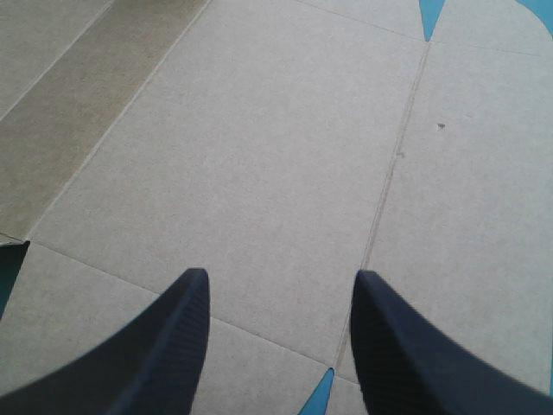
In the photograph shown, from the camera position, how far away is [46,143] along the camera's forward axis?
11.37 inches

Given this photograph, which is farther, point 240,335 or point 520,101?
point 520,101

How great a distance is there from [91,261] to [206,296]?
0.156m

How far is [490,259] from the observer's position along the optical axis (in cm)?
25.2

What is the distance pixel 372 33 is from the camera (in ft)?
1.186

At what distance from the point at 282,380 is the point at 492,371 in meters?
0.158

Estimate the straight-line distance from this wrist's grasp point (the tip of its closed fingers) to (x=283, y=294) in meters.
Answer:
0.118

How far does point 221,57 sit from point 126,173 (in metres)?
0.126

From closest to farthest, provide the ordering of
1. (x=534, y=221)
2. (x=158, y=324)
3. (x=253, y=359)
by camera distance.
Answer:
(x=158, y=324) → (x=253, y=359) → (x=534, y=221)

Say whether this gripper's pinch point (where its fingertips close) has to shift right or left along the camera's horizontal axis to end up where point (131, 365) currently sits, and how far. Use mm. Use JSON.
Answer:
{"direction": "left", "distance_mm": 26}

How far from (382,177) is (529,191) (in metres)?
0.094

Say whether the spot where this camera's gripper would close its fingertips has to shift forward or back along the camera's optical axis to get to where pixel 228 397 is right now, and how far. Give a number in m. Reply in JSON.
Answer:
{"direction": "forward", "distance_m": 0.086}

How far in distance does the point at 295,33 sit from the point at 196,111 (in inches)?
4.57

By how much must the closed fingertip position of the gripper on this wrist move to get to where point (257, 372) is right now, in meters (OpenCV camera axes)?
(-0.011, 0.060, 0.093)

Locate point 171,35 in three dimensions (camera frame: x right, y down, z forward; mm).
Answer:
(-86, -126, 355)

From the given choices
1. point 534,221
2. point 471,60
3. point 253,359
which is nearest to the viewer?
point 253,359

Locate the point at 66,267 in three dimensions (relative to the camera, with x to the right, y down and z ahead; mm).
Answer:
(-117, 45, 241)

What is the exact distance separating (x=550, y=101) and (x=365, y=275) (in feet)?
0.955

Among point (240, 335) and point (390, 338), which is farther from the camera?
point (240, 335)

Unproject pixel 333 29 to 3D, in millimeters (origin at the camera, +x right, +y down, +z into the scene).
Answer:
(49, -134, 363)

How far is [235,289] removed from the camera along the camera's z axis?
23.8 cm

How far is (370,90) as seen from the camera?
12.78 inches

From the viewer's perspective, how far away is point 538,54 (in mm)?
352

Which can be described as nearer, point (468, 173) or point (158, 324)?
point (158, 324)

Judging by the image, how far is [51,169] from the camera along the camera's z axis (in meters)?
0.277

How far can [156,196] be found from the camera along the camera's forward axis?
268 mm

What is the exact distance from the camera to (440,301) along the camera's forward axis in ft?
0.780
